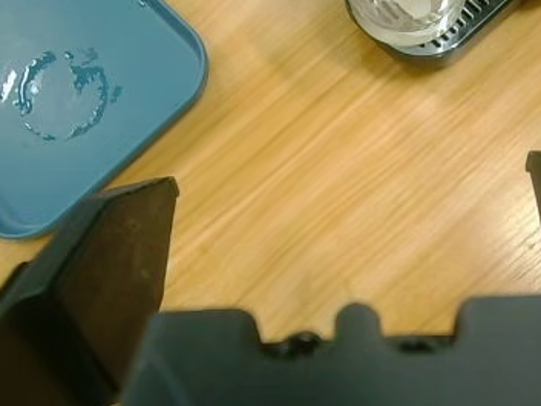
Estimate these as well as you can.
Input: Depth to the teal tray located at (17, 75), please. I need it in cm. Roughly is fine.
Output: 33
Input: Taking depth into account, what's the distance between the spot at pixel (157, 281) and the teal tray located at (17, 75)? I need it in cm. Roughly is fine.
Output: 27
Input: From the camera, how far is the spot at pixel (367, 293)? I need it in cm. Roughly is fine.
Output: 25
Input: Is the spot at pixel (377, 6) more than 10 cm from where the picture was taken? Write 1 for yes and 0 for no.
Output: 1
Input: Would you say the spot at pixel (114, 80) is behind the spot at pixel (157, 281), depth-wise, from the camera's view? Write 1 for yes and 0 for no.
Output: 1
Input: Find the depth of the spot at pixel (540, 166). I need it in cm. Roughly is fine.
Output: 10
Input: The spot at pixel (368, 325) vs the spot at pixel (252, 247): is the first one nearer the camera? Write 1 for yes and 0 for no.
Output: 1
